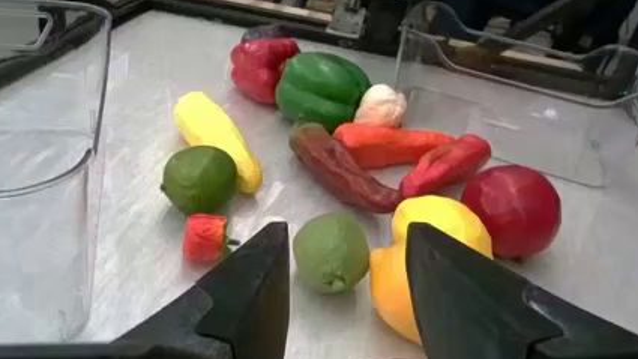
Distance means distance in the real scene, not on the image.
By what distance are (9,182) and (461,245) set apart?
363mm

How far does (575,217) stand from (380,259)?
9.51 inches

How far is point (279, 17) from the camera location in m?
0.759

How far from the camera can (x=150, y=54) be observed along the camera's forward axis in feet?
1.940

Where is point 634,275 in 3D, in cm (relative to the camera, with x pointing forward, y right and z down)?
(38.4, 24.4, 7.4)

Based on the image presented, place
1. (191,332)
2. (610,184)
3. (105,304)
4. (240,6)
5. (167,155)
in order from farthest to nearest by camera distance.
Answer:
(240,6)
(610,184)
(167,155)
(105,304)
(191,332)

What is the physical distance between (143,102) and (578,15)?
617 mm

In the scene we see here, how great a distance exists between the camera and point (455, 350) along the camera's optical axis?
3.20 inches

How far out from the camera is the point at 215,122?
0.406 m

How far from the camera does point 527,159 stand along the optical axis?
51.2 centimetres

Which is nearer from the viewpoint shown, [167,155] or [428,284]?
[428,284]

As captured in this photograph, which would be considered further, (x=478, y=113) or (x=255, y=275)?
(x=478, y=113)

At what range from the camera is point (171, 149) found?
42.5 centimetres

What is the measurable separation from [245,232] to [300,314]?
81 mm

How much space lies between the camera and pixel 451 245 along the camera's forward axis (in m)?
0.093

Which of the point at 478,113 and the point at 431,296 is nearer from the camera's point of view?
the point at 431,296

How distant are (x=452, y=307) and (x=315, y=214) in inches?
11.87

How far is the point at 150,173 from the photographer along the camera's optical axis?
390 millimetres

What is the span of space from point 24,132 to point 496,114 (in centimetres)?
47.6

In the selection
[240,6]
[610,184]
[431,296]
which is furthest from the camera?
[240,6]

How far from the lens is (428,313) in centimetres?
9.3

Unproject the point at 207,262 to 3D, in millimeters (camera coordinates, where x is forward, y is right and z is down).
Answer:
(317, -73, 54)

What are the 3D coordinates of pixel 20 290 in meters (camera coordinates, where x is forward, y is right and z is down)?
(0.275, -0.173, 0.064)
